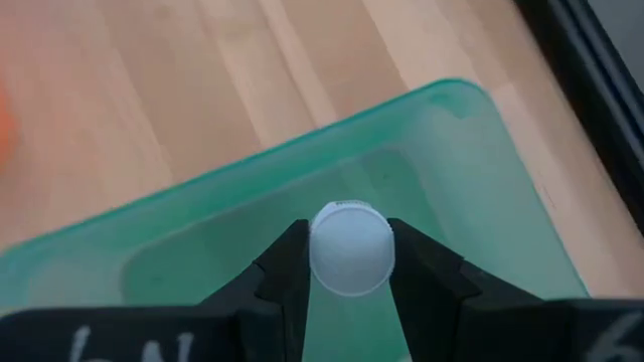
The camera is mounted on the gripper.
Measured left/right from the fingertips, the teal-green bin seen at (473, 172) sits 8 centimeters right.
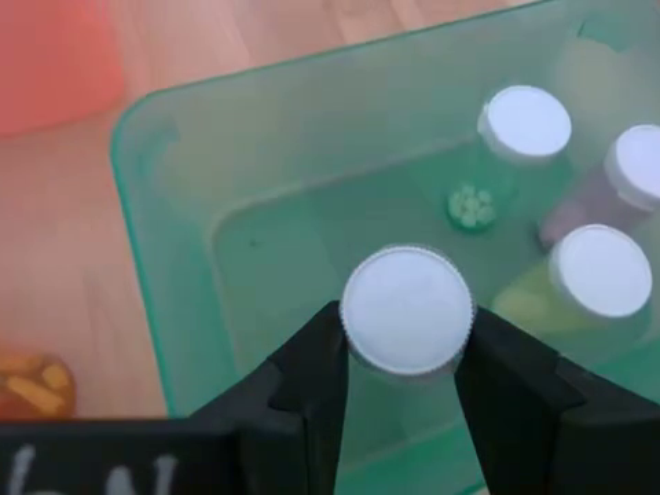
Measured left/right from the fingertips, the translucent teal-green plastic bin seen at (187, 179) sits 9 centimeters left.
